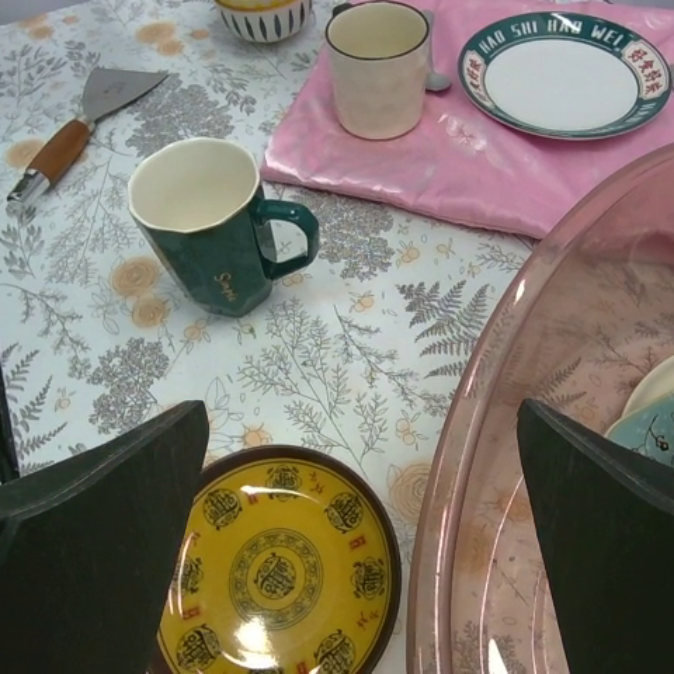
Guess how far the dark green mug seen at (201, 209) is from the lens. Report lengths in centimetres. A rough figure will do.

37 cm.

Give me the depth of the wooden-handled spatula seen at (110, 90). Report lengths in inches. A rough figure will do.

23 in.

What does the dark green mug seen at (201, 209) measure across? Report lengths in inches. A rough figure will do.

4 in.

